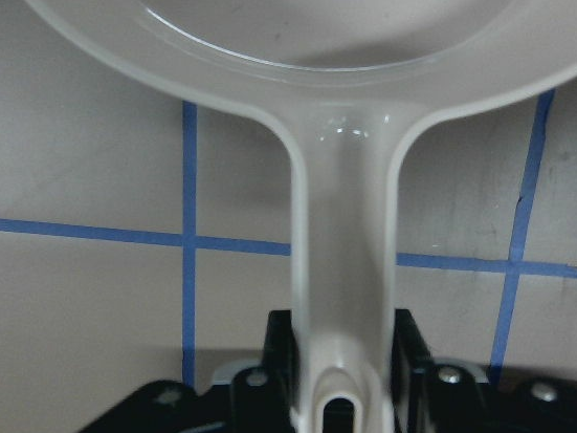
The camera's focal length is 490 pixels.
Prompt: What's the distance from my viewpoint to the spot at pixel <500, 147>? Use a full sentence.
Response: The spot at pixel <500, 147> lies at roughly 32.8 centimetres from the camera.

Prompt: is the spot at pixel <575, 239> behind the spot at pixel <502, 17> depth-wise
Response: yep

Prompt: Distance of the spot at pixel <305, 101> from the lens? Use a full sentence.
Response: From the viewpoint of this photo, the spot at pixel <305, 101> is 14.6 centimetres away.

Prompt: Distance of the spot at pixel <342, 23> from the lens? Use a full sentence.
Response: The camera is separated from the spot at pixel <342, 23> by 18.1 centimetres.

